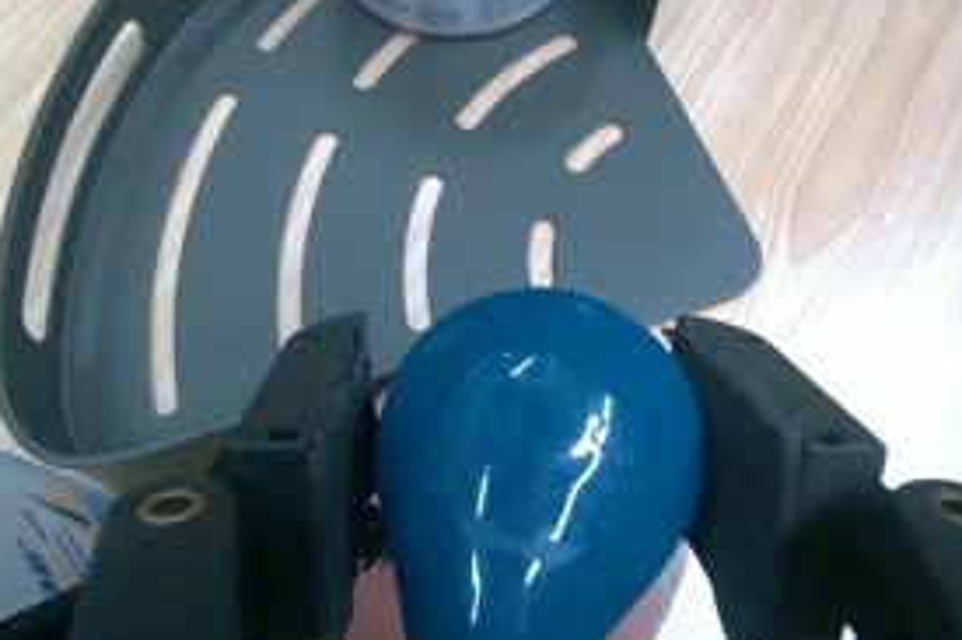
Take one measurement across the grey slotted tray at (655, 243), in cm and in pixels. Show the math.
Physical size ~ 21.9 cm
Edge pixels: (1, 253), (650, 57)
Size in pixels = sqrt((650 - 1)**2 + (253 - 57)**2) = 678 px
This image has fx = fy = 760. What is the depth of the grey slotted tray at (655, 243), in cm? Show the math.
Distance from the camera = focal length * physical size / size in pixels = 760 * 21.9 / 678 = 24.5 cm
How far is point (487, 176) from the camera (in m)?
0.26
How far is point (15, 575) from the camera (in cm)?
8.9
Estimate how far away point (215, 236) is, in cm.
25.0
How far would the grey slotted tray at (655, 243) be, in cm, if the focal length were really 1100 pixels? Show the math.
Distance from the camera = focal length * physical size / size in pixels = 1100 * 21.9 / 678 = 35.5 cm
